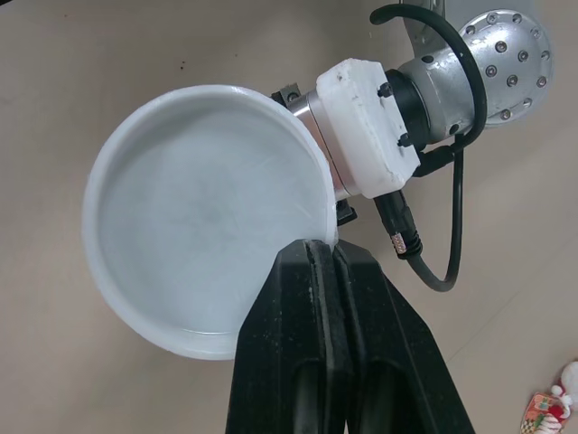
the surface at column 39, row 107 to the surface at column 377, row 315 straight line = 19.7 cm
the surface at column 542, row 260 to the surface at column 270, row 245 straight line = 32.2 cm
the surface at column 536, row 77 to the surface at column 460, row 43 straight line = 4.8 cm
